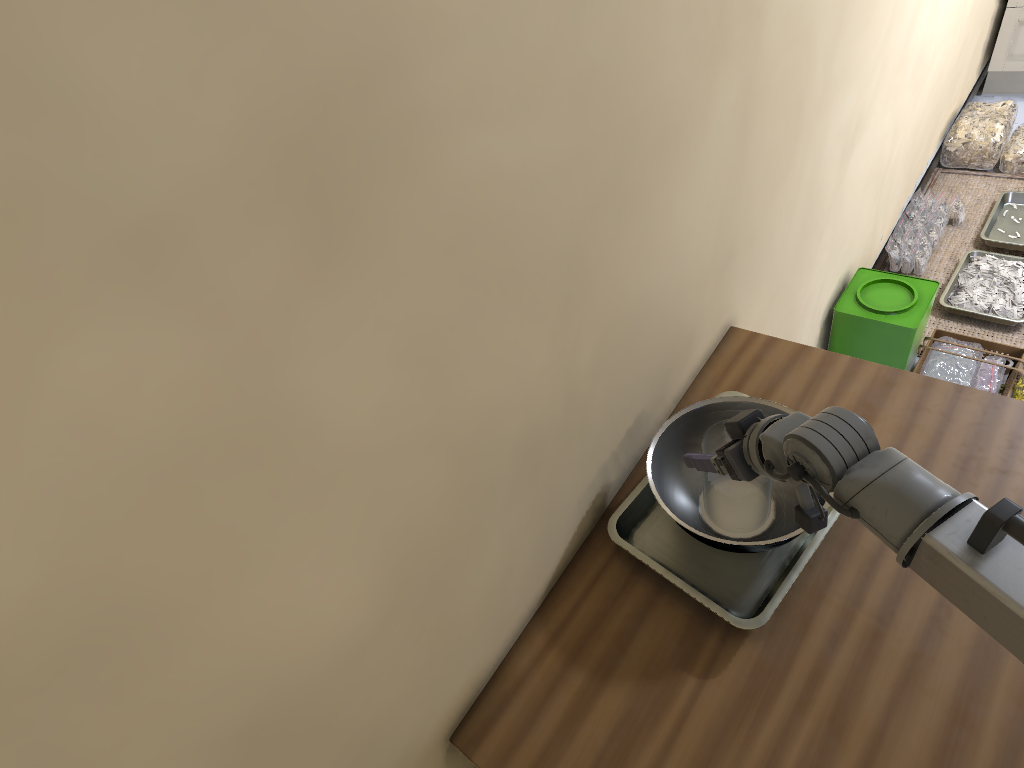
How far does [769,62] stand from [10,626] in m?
1.161

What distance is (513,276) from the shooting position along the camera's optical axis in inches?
24.53

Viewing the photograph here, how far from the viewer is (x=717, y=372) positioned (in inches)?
45.05

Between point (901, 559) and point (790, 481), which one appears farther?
point (790, 481)

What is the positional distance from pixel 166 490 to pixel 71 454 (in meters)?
0.066

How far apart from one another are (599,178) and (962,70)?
285.7 cm

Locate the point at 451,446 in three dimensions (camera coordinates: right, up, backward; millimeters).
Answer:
(-65, -68, -632)

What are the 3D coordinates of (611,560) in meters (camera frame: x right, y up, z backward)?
(0.161, -0.285, -0.944)

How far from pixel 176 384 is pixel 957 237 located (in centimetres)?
296.1

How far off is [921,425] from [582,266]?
666 mm

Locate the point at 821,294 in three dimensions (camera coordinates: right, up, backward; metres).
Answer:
(0.945, 0.273, -1.786)

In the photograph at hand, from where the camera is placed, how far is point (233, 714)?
514 mm

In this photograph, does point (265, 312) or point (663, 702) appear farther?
point (663, 702)

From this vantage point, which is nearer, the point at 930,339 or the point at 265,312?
the point at 265,312

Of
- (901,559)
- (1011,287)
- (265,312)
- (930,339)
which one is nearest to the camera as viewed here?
(265,312)

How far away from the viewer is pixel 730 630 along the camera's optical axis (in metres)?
0.828

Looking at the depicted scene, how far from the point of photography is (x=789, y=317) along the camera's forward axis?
1574 millimetres

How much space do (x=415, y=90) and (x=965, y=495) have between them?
522 millimetres

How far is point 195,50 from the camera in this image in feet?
1.108

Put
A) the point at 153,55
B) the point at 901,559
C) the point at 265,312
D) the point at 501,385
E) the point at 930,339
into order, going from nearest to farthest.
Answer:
1. the point at 153,55
2. the point at 265,312
3. the point at 901,559
4. the point at 501,385
5. the point at 930,339

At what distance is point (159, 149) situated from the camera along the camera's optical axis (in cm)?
33.9

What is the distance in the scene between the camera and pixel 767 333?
145.6 cm

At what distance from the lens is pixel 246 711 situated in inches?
20.64
